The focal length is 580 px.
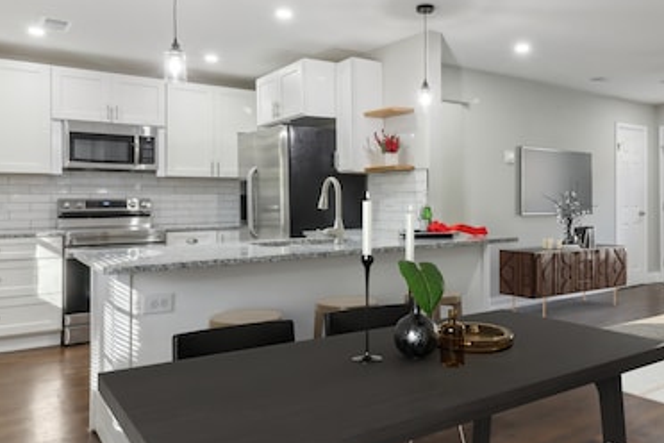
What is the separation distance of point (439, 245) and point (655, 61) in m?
3.53

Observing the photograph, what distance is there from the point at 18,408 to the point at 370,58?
3.71m

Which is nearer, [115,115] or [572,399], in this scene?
[572,399]

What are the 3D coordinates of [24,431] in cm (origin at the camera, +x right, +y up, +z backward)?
(-156, -108, -317)

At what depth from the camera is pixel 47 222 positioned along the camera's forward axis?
5603 mm

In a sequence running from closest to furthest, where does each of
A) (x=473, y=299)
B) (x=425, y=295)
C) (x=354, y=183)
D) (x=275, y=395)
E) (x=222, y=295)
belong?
1. (x=275, y=395)
2. (x=425, y=295)
3. (x=222, y=295)
4. (x=473, y=299)
5. (x=354, y=183)

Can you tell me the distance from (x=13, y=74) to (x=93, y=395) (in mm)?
3249

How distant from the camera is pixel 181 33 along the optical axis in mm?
4697

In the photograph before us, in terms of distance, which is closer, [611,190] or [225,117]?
[225,117]

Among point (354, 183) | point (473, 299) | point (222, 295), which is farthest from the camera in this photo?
point (354, 183)

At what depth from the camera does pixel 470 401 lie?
1.27 m

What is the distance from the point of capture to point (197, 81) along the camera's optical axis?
20.2 feet

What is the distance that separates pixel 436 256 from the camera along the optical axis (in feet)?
12.3

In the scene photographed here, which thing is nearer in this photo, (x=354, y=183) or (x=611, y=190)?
(x=354, y=183)

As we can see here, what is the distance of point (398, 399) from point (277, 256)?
1.62 metres

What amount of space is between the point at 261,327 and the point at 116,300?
40.8 inches

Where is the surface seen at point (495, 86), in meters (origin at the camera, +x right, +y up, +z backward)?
(1.78, 1.46, -6.20)

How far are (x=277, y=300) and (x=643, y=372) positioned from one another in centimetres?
260

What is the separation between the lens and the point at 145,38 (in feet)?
16.1

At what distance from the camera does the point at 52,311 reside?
16.5 feet

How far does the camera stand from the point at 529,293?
570 centimetres

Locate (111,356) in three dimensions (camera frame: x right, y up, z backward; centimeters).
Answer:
(-100, -62, -281)

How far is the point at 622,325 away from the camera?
5.13 meters
